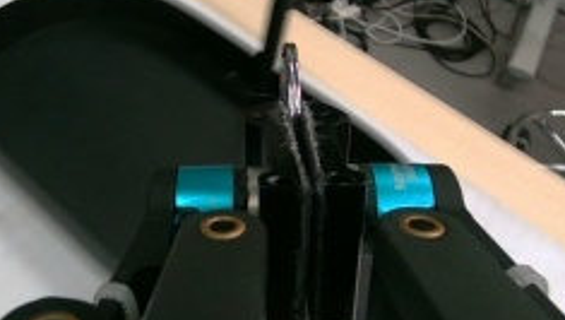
The surface at [503, 150] and the surface at [491, 20]: distance?
Answer:
That's roughly 141.9 cm.
The surface at [407, 66] and the surface at [558, 126]: distance?
Answer:
That's roughly 40.0 cm.
The surface at [378, 160] and the surface at [157, 261]: distance?
Answer:
That's roughly 23.5 cm.
Is distance camera to the surface at [157, 261] smaller than 10 cm?
Answer:
yes
Where along the depth axis is the surface at [491, 20], counting from the camera?
Answer:
164.9 cm or so.
How far off is the surface at [558, 126] from whoever took this picture?
Answer:
It's about 133.6 cm away.
